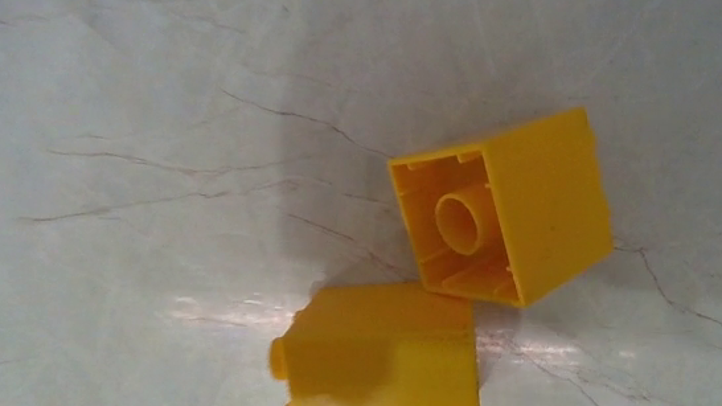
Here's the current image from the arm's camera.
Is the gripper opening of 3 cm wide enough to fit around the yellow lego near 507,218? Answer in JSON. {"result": false}
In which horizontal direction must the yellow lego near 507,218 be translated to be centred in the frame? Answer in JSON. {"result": "left"}
